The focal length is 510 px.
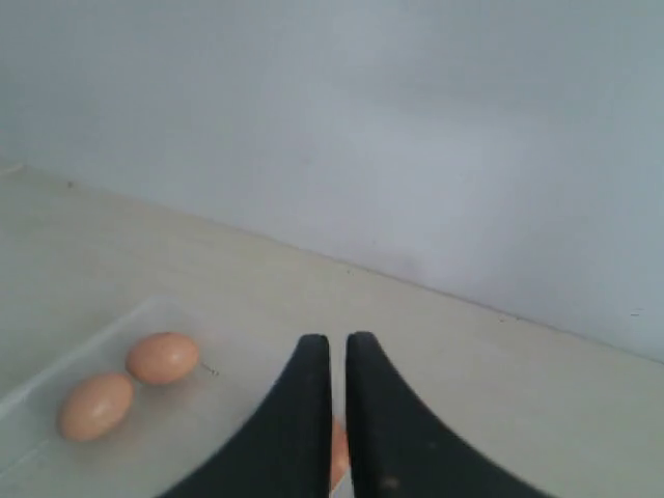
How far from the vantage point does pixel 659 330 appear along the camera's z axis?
1.454 feet

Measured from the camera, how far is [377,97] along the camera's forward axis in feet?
1.48

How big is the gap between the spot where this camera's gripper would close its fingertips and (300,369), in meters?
0.03

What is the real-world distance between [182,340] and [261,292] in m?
0.13

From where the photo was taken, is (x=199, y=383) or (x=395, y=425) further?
(x=199, y=383)

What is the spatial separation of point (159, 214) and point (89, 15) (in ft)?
0.80

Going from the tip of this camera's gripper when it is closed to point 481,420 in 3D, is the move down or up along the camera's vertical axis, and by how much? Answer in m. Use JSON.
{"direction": "down", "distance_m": 0.118}

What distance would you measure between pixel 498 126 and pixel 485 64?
0.05 m

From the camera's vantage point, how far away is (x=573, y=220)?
427mm

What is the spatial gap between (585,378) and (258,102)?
39.5 centimetres

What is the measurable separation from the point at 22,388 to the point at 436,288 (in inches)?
15.52

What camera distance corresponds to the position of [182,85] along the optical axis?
21.89 inches

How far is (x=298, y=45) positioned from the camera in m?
0.46

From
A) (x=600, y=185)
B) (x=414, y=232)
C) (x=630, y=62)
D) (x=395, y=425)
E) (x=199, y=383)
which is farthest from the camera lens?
(x=414, y=232)

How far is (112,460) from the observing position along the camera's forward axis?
38.4 centimetres

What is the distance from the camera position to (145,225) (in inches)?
25.77

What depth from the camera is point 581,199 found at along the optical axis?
414 mm

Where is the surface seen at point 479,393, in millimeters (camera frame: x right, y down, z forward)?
(125, 138, 432)

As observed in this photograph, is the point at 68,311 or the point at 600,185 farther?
the point at 68,311

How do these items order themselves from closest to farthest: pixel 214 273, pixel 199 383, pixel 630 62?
pixel 630 62
pixel 199 383
pixel 214 273

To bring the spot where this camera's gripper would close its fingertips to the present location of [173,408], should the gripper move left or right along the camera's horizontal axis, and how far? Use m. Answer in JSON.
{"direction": "left", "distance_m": 0.130}

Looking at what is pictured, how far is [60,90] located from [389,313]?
1.651 feet

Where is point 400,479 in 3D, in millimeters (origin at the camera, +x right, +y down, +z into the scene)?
(9, 31, 63)

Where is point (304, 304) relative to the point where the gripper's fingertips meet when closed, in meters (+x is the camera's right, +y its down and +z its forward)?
(-0.028, 0.043, 0.406)

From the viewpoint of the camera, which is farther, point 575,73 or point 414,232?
point 414,232

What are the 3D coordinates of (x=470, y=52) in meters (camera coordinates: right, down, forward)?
(0.107, -0.136, 0.395)

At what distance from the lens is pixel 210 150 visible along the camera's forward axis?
1.932ft
